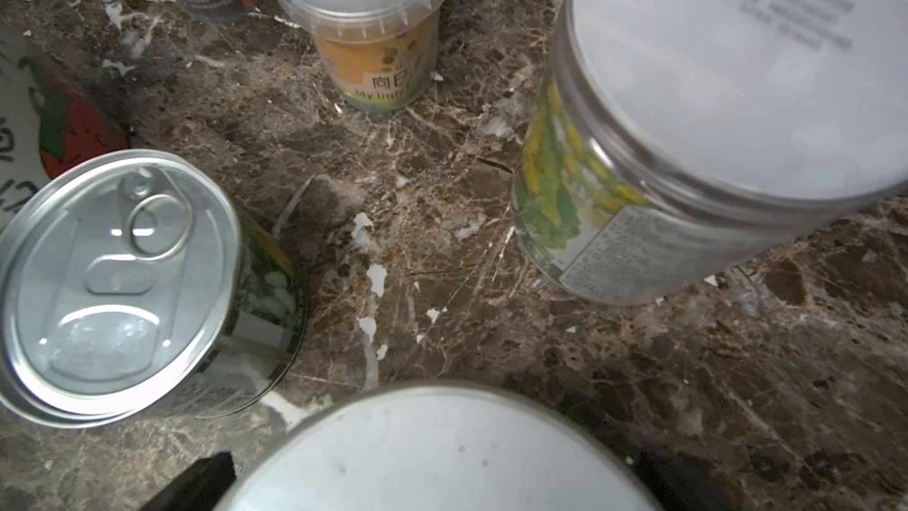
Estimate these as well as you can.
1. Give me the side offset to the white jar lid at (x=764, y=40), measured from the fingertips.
Right by 7.0 cm
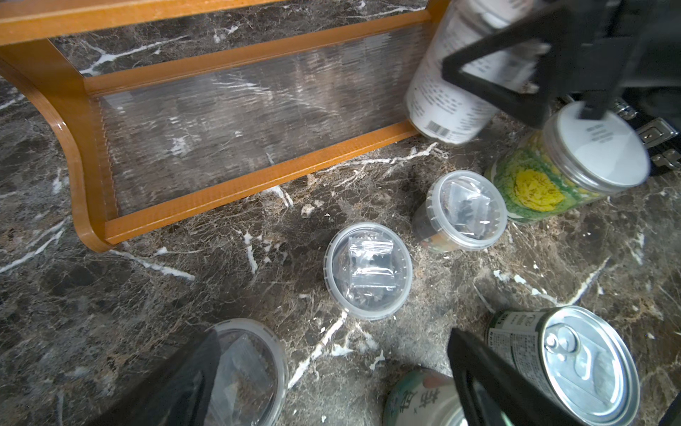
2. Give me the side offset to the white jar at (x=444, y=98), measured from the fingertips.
Right by 9.7 cm
